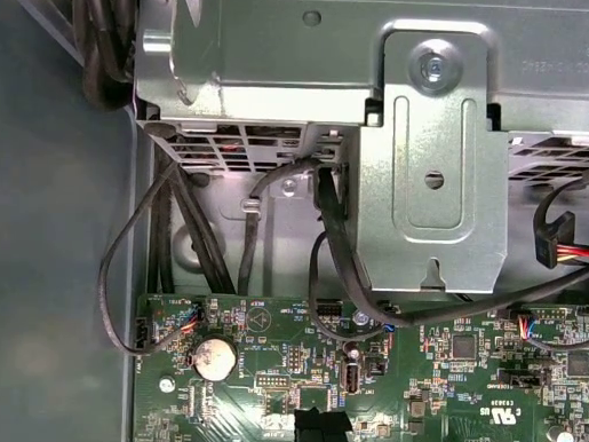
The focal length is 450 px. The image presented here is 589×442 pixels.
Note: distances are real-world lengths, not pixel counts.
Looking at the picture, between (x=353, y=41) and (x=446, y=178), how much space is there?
5.3 centimetres

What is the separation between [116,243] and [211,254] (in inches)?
2.20

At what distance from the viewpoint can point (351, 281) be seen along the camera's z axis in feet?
0.498

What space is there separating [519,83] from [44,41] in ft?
0.487

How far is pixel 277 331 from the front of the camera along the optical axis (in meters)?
0.220

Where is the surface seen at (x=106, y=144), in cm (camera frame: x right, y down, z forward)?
(-7.7, -3.1, 18.6)

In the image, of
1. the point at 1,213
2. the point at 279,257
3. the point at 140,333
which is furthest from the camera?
the point at 279,257

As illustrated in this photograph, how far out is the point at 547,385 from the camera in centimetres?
22.0

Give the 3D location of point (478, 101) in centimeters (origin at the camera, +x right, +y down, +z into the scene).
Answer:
(5.9, -3.8, 14.8)

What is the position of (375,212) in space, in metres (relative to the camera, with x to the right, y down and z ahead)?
(0.026, -0.003, 0.144)

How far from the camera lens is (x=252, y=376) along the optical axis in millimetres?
217

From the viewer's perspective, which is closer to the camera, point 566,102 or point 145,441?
point 566,102

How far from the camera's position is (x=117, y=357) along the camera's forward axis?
200mm

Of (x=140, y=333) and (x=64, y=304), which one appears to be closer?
(x=64, y=304)

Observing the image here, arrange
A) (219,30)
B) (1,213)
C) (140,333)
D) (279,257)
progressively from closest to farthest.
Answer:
(1,213) → (219,30) → (140,333) → (279,257)

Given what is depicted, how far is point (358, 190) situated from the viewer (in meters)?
0.146

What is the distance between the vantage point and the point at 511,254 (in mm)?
240

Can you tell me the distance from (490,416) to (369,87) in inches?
6.79

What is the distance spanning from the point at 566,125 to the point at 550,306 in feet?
0.368

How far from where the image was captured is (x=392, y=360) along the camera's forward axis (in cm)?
22.0

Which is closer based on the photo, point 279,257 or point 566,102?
point 566,102

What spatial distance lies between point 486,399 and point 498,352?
0.078 ft

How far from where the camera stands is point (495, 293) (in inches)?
9.38
